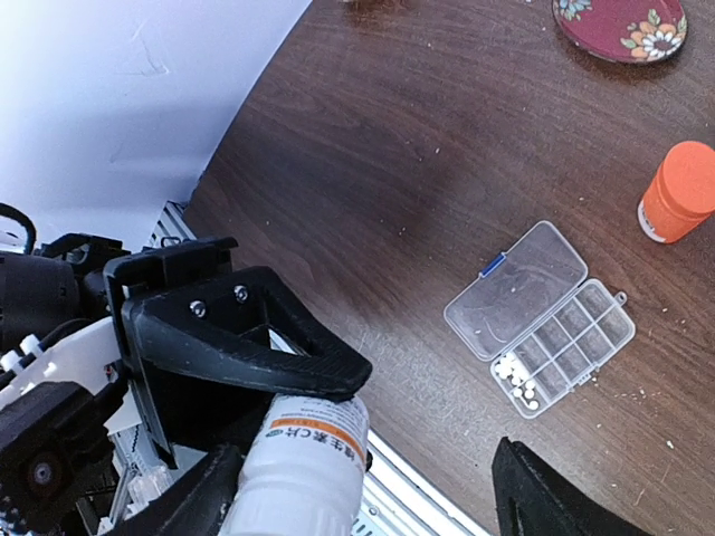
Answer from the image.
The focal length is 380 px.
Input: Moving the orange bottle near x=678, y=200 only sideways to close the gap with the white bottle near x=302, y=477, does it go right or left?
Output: Left
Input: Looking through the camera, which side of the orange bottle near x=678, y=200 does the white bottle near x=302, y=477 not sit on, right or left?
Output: Right
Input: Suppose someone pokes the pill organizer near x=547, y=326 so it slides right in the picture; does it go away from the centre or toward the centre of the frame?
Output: Away from the centre
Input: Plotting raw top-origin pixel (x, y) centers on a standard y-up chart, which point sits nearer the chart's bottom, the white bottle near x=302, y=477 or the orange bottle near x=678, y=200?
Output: The orange bottle
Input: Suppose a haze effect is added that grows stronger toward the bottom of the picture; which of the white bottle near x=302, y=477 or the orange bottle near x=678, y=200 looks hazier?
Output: The white bottle
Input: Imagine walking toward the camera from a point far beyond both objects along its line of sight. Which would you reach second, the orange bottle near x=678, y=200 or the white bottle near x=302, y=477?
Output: The white bottle
